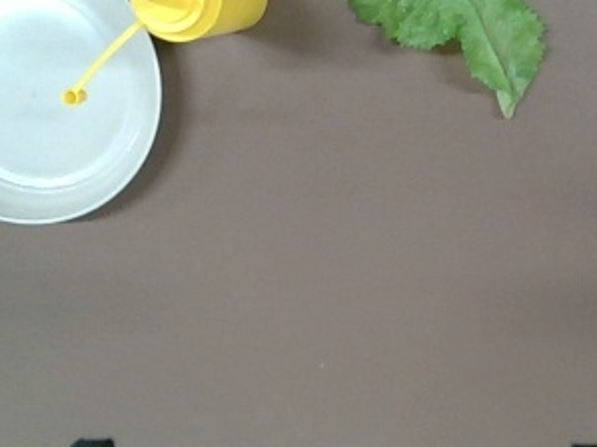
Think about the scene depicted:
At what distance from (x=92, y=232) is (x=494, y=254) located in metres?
0.297

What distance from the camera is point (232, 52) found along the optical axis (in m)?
0.544

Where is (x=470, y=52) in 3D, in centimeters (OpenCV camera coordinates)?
(11.4, -11.4, 49.9)

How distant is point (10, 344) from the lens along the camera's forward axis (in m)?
0.635

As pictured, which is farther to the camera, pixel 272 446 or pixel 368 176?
pixel 272 446

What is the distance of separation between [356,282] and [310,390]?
9.6 cm

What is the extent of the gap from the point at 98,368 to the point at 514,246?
13.10 inches

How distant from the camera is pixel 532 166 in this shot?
0.532m

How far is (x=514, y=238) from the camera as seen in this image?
0.548 meters

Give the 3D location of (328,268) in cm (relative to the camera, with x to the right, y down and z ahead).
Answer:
(2.3, 3.3, 57.7)

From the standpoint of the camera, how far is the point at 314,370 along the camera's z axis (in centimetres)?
60.1

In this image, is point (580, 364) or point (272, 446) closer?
point (580, 364)

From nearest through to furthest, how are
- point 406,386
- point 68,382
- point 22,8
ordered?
point 22,8
point 406,386
point 68,382

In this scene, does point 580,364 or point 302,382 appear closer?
point 580,364

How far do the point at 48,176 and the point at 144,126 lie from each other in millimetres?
87

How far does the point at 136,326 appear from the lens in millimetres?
614

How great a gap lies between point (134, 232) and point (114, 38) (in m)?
0.142

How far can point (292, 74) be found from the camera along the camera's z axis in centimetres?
54.1

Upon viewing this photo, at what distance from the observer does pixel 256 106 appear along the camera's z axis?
0.552 metres

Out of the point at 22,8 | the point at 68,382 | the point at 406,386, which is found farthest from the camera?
the point at 68,382

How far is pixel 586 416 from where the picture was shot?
22.73 inches

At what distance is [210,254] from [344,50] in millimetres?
180

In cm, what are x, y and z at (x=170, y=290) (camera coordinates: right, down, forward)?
(-9.4, 4.9, 60.2)
